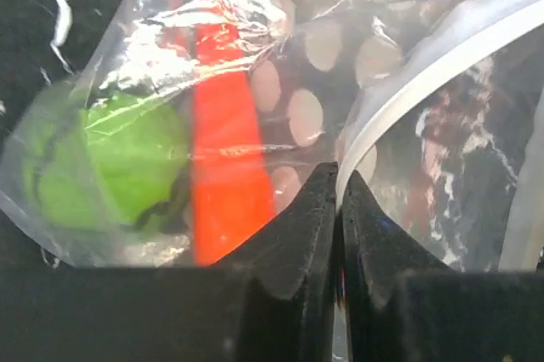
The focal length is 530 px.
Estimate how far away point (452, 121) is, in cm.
37.0
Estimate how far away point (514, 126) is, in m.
0.381
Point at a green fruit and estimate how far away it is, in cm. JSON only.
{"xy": [107, 151], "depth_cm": 29.3}
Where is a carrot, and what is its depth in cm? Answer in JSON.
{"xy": [232, 188], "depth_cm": 28.7}
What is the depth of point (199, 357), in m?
0.031
